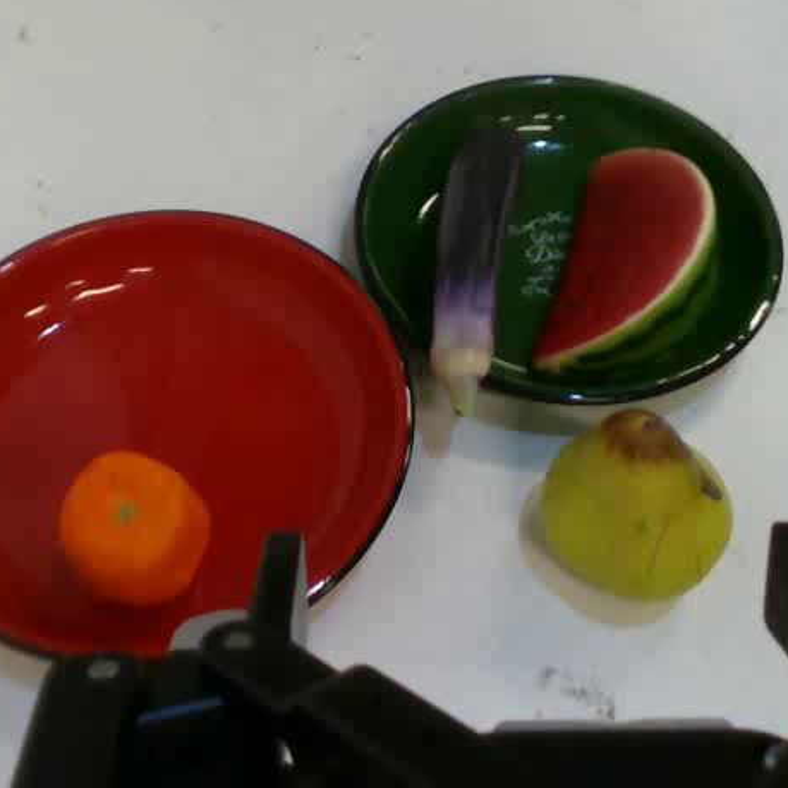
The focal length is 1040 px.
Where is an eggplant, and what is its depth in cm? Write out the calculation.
Pixel: (486, 169)
Edge pixels: (437, 264), (496, 274)
Span in pixels = sqrt((496 - 437)^2 + (274 - 264)^2) = 60 px
True span: about 2.9 cm
Distance = focal length * true span / span in pixels = 1040 * 2.9 / 60 = 50.3 cm
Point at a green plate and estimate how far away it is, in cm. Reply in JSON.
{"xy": [574, 119], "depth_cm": 61.5}
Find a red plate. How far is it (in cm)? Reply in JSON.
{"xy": [205, 342], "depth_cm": 54.0}
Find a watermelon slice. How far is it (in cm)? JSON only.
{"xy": [642, 239], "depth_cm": 53.1}
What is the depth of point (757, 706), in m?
0.442
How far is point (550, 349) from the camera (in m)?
0.523
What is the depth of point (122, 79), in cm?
65.8
